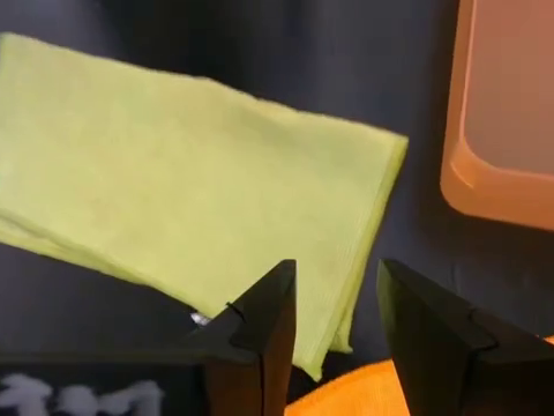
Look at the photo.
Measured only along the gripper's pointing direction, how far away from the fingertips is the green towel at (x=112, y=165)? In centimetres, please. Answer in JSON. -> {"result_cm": 14.8}
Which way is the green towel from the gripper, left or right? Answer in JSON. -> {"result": "left"}
